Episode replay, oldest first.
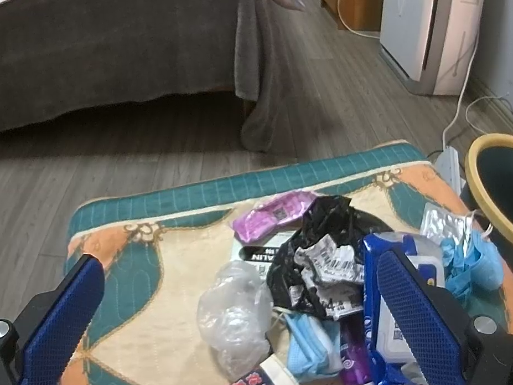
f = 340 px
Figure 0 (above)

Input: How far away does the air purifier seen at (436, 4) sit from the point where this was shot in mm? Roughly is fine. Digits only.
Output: 854
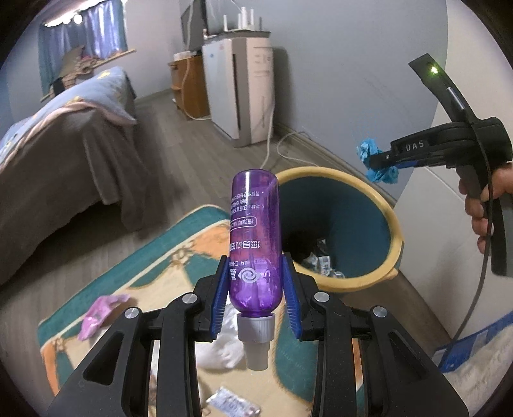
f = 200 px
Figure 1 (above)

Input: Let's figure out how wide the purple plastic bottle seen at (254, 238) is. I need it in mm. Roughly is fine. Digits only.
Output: 28
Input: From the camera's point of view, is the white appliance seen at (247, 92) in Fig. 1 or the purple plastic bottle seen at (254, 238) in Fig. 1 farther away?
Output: white appliance
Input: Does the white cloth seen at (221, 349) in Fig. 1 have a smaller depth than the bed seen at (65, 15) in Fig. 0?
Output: Yes.
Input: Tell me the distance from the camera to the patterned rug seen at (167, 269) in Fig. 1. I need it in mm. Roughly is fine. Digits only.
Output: 267
